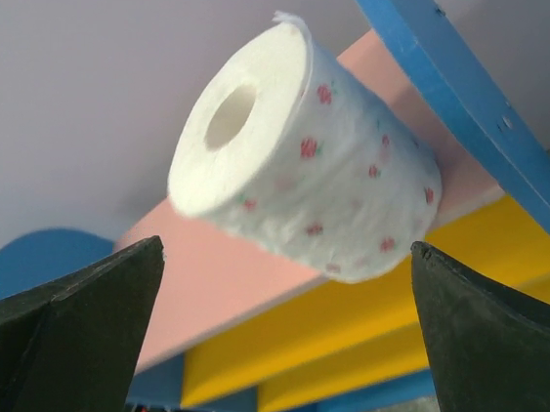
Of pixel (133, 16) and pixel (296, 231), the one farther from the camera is pixel (133, 16).
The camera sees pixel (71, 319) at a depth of 9 cm.
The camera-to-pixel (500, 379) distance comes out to 8 cm.
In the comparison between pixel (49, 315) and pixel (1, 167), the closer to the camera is pixel (49, 315).
